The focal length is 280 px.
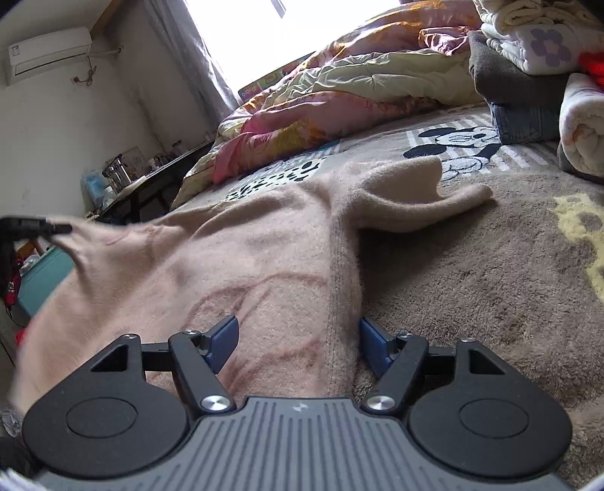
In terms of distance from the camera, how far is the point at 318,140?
28.55 inches

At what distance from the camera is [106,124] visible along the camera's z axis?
170.9 centimetres

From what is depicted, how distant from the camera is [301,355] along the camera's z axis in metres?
0.152

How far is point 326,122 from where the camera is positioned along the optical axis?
0.689 metres

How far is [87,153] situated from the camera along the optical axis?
5.161 ft

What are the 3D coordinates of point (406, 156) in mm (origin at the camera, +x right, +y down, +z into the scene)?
(157, -142, 369)

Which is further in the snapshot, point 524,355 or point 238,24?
point 238,24

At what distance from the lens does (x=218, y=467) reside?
0.037 meters

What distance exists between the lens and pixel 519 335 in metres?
0.097

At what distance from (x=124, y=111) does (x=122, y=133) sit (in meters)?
0.237

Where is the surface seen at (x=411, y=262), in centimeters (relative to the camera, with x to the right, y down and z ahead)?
(7.7, 0.6, 18.1)

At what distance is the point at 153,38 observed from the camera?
1535 mm

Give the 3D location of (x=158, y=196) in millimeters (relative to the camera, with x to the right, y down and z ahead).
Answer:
(-1175, -489, 2126)

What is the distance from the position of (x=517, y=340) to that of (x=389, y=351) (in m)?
0.069

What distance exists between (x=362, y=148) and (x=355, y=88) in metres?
0.237

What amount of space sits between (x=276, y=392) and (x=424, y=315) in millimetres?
91

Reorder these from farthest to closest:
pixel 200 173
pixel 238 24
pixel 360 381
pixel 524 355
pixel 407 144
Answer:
pixel 238 24 → pixel 200 173 → pixel 407 144 → pixel 360 381 → pixel 524 355

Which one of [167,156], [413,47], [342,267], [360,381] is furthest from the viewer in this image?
[167,156]

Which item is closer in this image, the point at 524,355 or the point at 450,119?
the point at 524,355

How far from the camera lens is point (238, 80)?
65.70 inches

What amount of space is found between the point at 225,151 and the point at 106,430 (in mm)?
984

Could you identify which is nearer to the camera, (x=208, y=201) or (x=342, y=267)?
(x=342, y=267)

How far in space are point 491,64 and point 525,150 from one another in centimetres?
12.5
